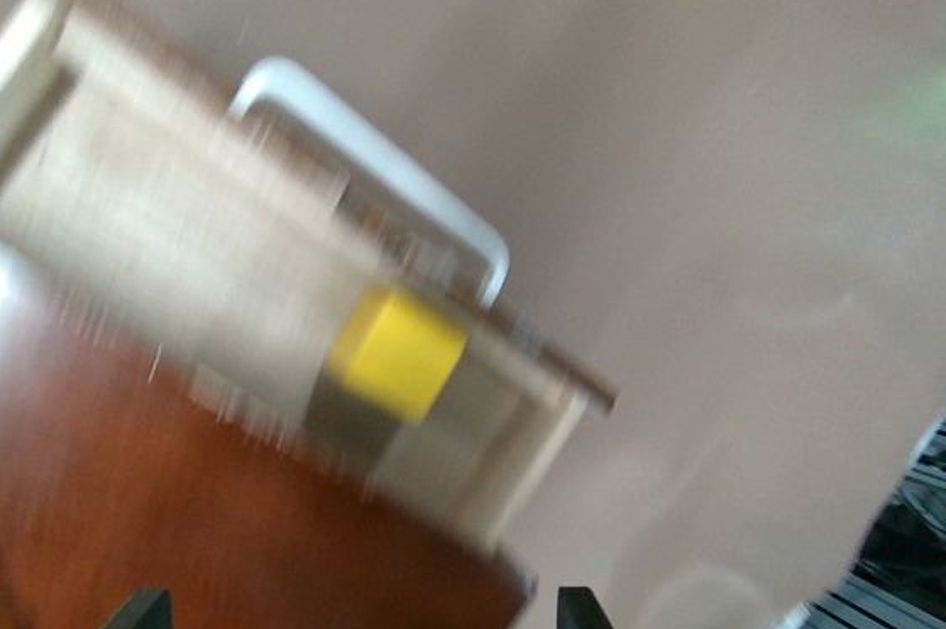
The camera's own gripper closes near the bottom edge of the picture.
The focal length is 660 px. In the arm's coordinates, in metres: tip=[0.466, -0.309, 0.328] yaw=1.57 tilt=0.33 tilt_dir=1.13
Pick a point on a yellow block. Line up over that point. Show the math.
Yellow block: at (395, 355)
Spot straight below the gripper: (295, 443)
Error right in the image ≈ 0.066 m
Error up in the image ≈ 0.020 m
Image right, in the arm's axes = (cos(yaw), sin(yaw)) = (cos(1.57), sin(1.57)) = (0.001, 1.000)
Image up, in the arm's axes = (-sin(yaw), cos(yaw)) = (-1.000, 0.001)
Move = error right · image right + error up · image up = 0.066 · (0.001, 1.000) + 0.020 · (-1.000, 0.001) = (-0.020, 0.066) m
Target = tip + move = (0.466, -0.309) + (-0.020, 0.066) = (0.446, -0.243) m
Distance to move = √((-0.020)² + 0.066²) = 0.069 m
Lined up before moving (within 0.02 m)? 0.069 ≥ 0.02, so no
